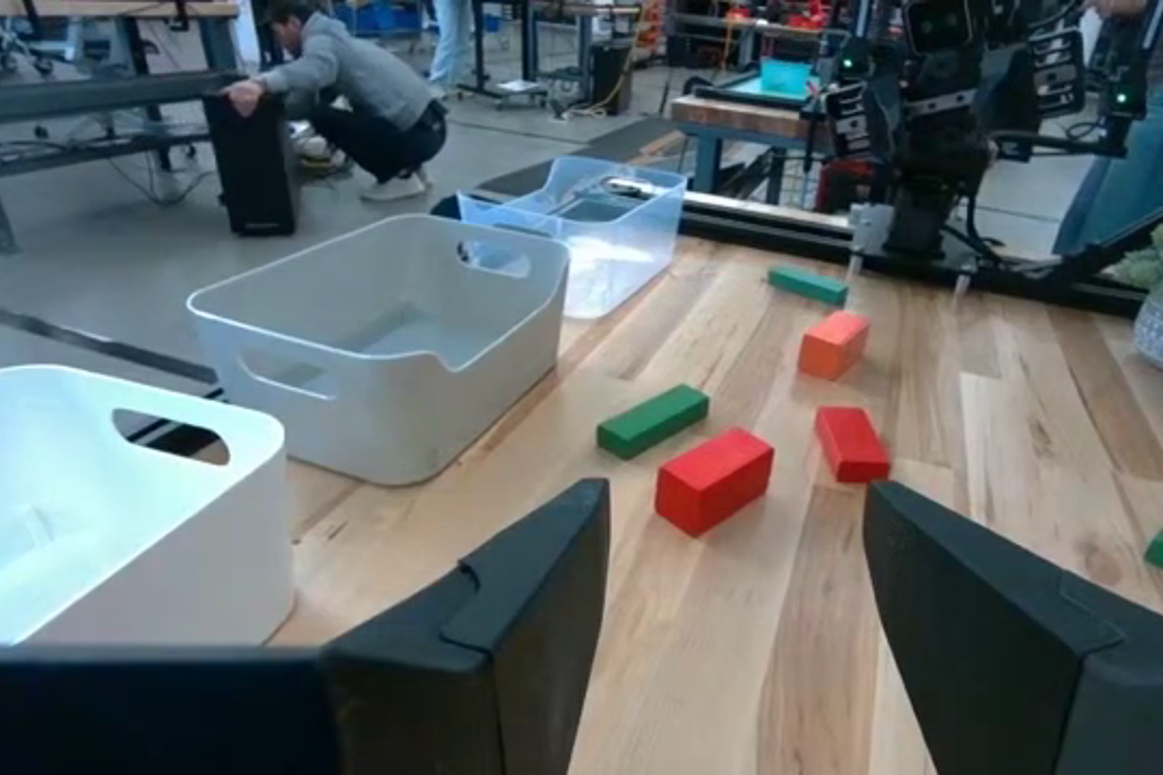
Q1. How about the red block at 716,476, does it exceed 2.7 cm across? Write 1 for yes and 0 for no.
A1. 1

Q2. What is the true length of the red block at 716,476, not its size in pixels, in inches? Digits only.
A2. 2.7

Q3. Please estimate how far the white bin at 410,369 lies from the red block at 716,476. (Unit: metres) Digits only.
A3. 0.155

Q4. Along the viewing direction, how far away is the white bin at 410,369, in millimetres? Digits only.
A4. 324

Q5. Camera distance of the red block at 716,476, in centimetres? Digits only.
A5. 34.9

